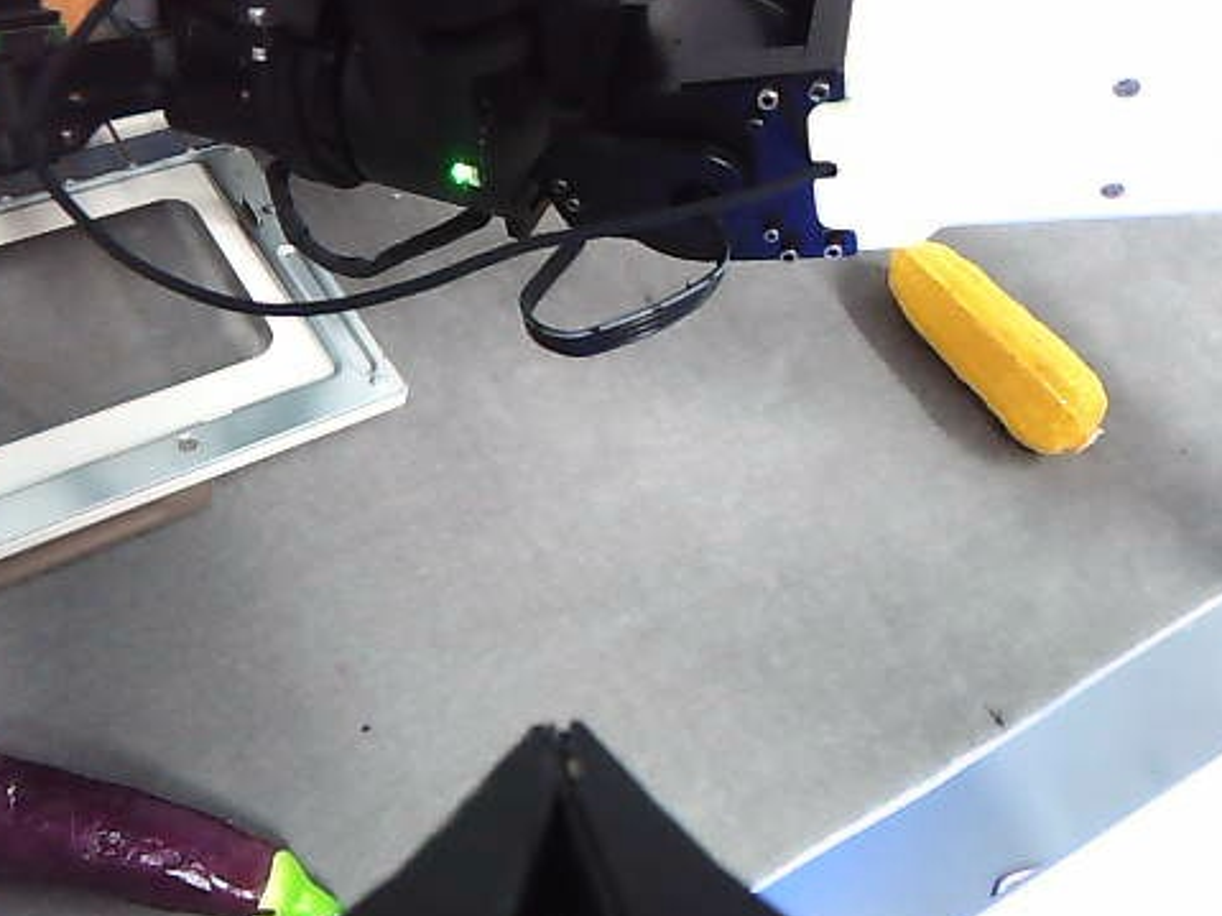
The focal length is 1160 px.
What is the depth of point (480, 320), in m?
0.54
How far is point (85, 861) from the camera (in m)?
0.37
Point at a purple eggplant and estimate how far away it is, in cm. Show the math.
Pixel: (29, 825)
Opposite edges: (66, 885), (82, 777)
Span in the image = √((82 - 66)² + (885 - 777)²) = 109 px
Real span ≈ 3.4 cm
Distance from the camera = focal length × real span / span in the image = 1160 × 3.4 / 109 = 36.2 cm
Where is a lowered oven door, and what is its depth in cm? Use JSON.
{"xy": [29, 396], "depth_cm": 47.2}
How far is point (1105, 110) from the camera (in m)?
0.27
